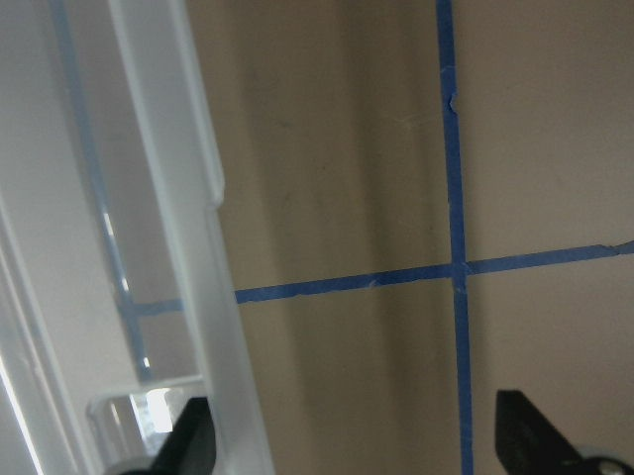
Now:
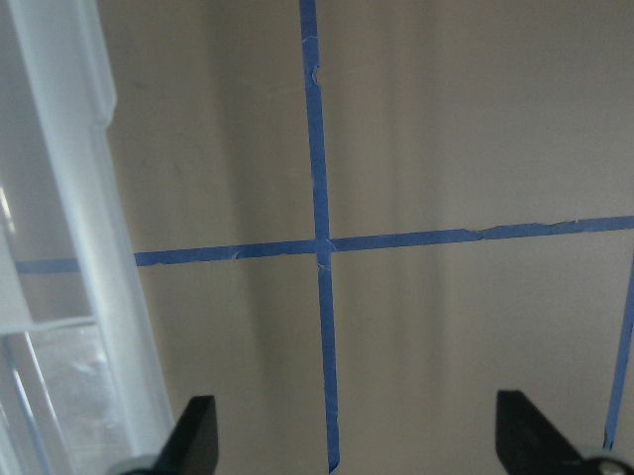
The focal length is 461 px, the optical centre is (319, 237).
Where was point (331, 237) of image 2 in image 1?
[467, 259]
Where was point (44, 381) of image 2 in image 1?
hidden
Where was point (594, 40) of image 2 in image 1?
out of view
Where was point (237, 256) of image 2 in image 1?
[374, 284]
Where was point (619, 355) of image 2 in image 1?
out of view
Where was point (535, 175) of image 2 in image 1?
out of view
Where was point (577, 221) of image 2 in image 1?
out of view
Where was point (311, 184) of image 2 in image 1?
[447, 209]
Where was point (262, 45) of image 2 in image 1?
[401, 77]
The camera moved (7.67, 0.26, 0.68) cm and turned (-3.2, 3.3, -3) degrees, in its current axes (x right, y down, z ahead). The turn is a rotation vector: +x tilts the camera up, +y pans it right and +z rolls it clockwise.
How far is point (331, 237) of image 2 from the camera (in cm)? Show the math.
Same point in image 1: (467, 259)
Lens distortion: small
With the camera's turn undone = (467, 259) rotated by (3.2, -3.3, 3) degrees = (437, 240)
Disparity in x = 437 − 331 = 106 px
Pixels from centre = 437 − 319 = 118 px
Depth = (focal length × move right − pixels from centre × move ahead) ÷ disparity = (461 × 7.67 − 118 × 0.68) ÷ 106 = (3535.87 − 80.24) ÷ 106 = 3455.63 ÷ 106 = 32.6 cm
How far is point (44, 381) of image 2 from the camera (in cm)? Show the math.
Same point in image 1: hidden, so can't triangulate
Depth ≈ 34.1 cm
